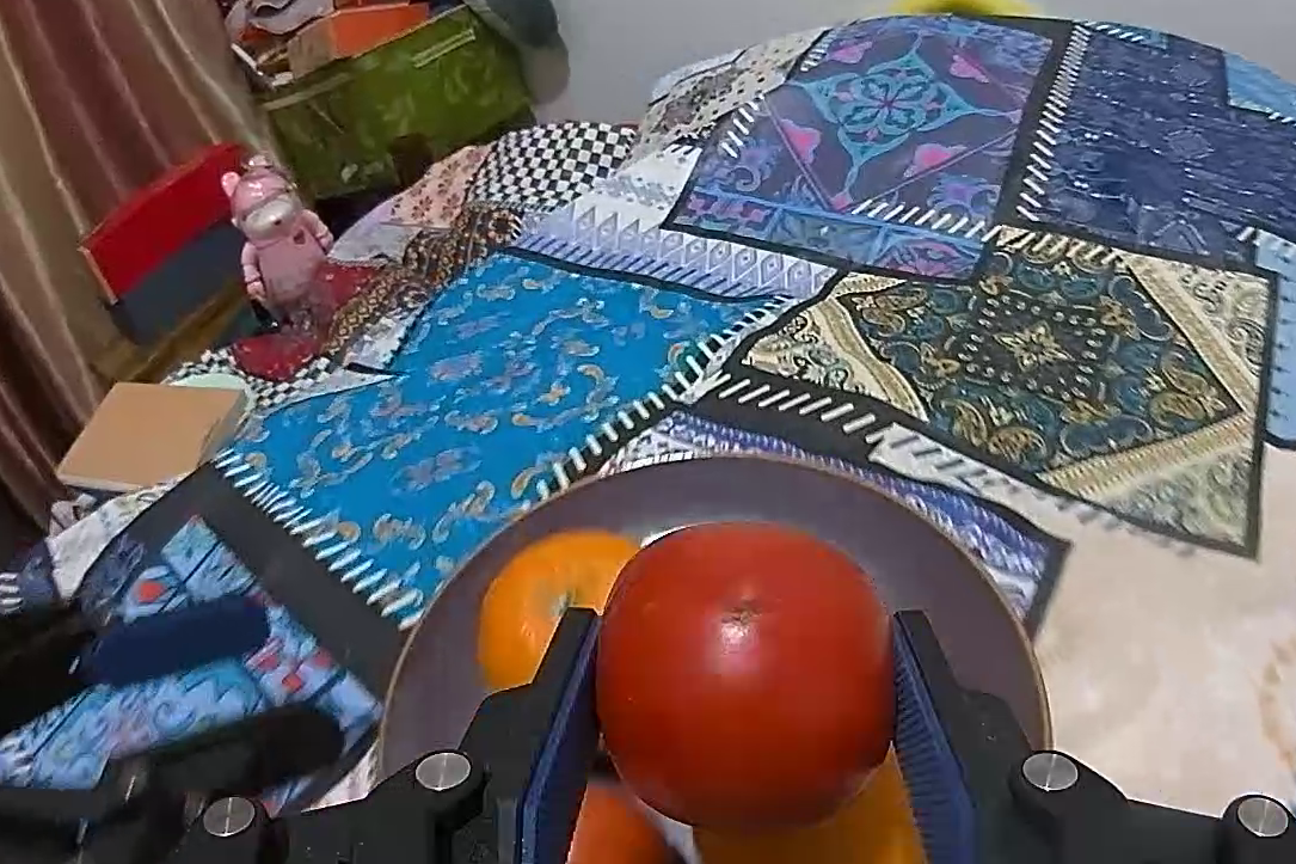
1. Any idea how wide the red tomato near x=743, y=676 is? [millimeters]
41 mm or so.
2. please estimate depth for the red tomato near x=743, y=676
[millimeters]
I'd estimate 89 mm.
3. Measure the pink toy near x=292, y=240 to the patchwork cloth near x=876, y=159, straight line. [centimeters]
About 78.4 cm apart.
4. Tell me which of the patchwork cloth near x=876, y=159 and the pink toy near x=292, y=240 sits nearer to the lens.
the patchwork cloth
